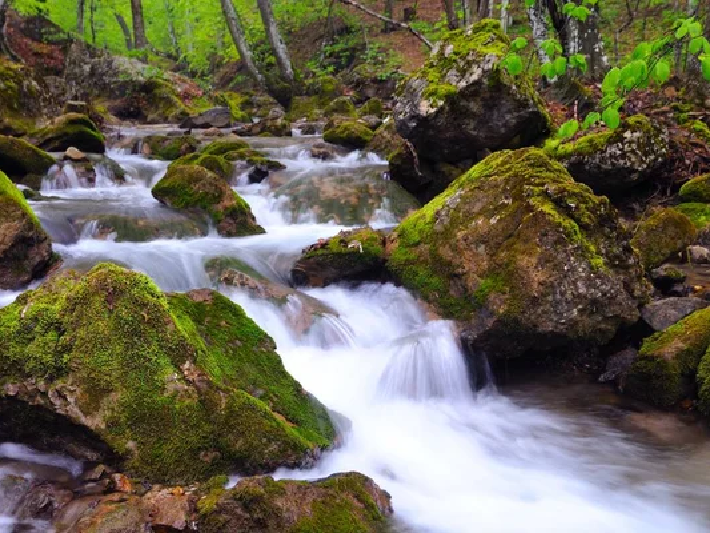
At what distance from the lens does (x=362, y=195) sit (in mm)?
9540

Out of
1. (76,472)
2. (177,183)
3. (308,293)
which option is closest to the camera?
(76,472)

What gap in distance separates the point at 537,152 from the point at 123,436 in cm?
483

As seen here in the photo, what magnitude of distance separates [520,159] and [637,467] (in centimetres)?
319

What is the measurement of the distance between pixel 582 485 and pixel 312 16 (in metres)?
28.5

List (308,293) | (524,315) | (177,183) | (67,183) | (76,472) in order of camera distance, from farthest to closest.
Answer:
(67,183)
(177,183)
(308,293)
(524,315)
(76,472)

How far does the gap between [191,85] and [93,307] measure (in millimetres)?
24115

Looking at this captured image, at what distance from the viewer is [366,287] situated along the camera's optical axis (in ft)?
21.6

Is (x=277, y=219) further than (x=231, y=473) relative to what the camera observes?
Yes

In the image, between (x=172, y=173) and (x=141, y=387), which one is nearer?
(x=141, y=387)

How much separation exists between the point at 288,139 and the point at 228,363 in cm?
1239

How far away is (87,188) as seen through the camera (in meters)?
10.4

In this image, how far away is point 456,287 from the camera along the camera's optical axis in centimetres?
568

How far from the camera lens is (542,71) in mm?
2592

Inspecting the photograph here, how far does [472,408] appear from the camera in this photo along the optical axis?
5105 millimetres

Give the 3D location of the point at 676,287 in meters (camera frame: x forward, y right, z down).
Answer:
(5.90, 3.34, 0.22)

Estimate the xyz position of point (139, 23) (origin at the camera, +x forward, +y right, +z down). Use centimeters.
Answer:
(2548, -1000, -1126)

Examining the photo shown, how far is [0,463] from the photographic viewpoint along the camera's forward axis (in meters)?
3.16

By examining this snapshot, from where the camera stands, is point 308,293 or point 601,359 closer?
point 601,359

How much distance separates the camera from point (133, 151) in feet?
45.4

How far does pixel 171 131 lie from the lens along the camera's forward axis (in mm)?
16791

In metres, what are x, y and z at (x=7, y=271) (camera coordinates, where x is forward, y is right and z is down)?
(5.84, -3.72, 0.05)

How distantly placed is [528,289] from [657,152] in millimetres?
4557
